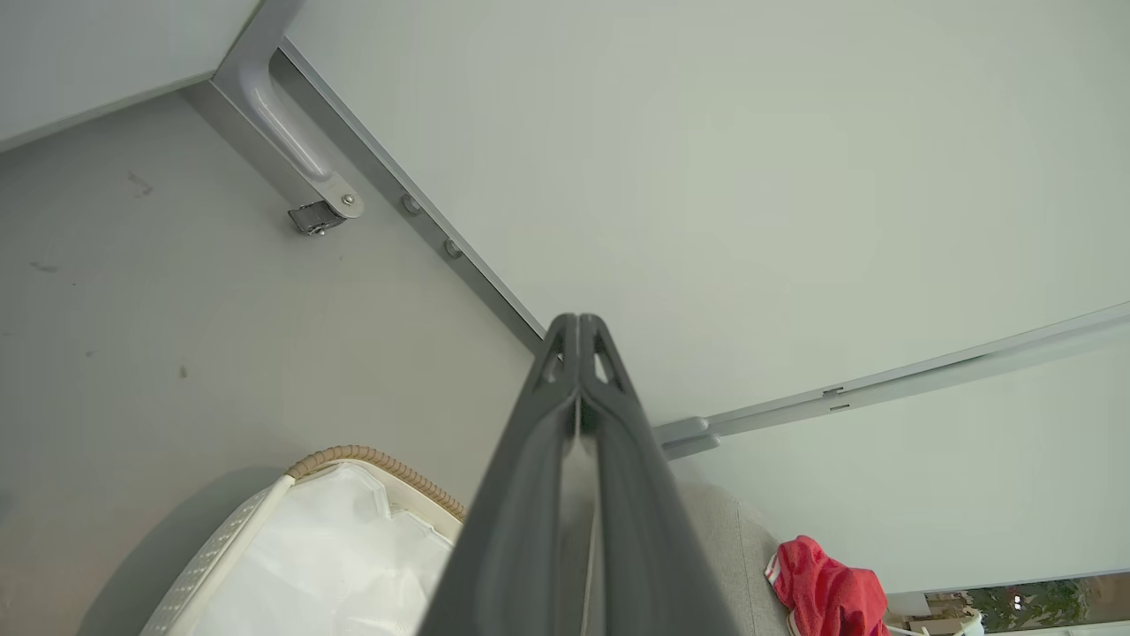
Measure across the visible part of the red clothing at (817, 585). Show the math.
Real size ≈ 12.7 cm
Edges: (772, 585), (880, 585)
Size in the image = 880 - 772 = 108 px
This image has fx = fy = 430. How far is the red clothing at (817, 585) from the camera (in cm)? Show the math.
Depth = focal length * real size / size in the image = 430 * 12.7 / 108 = 50.6 cm
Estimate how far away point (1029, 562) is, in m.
1.05
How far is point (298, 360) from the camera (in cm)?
50.0
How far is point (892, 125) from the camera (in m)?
0.49
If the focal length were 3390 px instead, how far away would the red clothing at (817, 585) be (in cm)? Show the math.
Depth = focal length * real size / size in the image = 3390 * 12.7 / 108 = 398.6 cm
